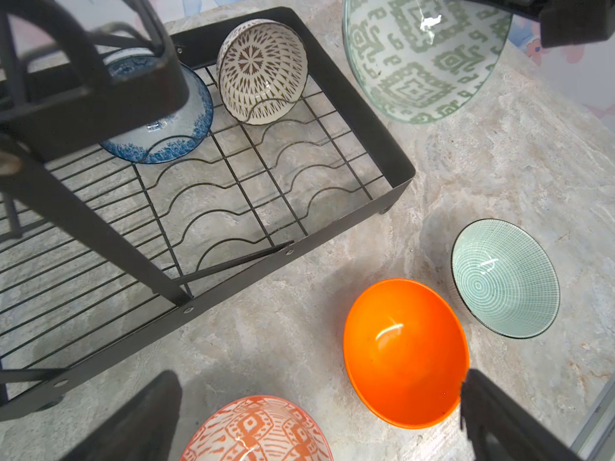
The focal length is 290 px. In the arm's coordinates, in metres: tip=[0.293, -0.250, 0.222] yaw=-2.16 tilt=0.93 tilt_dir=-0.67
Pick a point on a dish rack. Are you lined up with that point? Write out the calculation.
Dish rack: pixel (15, 175)
Where the gripper would land if it went straight down: (294, 376)
Gap right in the picture: about -0.087 m
Gap up in the picture: about 0.051 m
Picture right, in the arm's axes = (cos(yaw), sin(yaw)) = (cos(-2.16), sin(-2.16)) = (-0.556, -0.831)
Picture up, in the arm's axes = (-sin(yaw), cos(yaw)) = (0.831, -0.556)
Move = gap right * picture right + gap up * picture up = -0.087 * (-0.556, -0.831) + 0.051 * (0.831, -0.556) = (0.091, 0.044) m
Target = tip + move = (0.293, -0.250) + (0.091, 0.044) = (0.384, -0.206) m
Length of the move = sqrt(0.091^2 + 0.044^2) = 0.101 m
Lined up (within 0.02 m)? 0.101 >= 0.02, so no
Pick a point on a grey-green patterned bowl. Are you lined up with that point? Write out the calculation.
Grey-green patterned bowl: pixel (502, 267)
Where the gripper would land if it went straight down: (294, 376)
Gap right in the picture: about 0.233 m
Gap up in the picture: about 0.101 m
Picture right, in the arm's axes = (cos(yaw), sin(yaw)) = (cos(-2.16), sin(-2.16)) = (-0.556, -0.831)
Picture up, in the arm's axes = (-sin(yaw), cos(yaw)) = (0.831, -0.556)
Move = gap right * picture right + gap up * picture up = 0.233 * (-0.556, -0.831) + 0.101 * (0.831, -0.556) = (-0.046, -0.250) m
Target = tip + move = (0.293, -0.250) + (-0.046, -0.250) = (0.247, -0.500) m
Length of the move = sqrt((-0.046)^2 + (-0.250)^2) = 0.254 m
Lined up (within 0.02 m)? 0.254 >= 0.02, so no
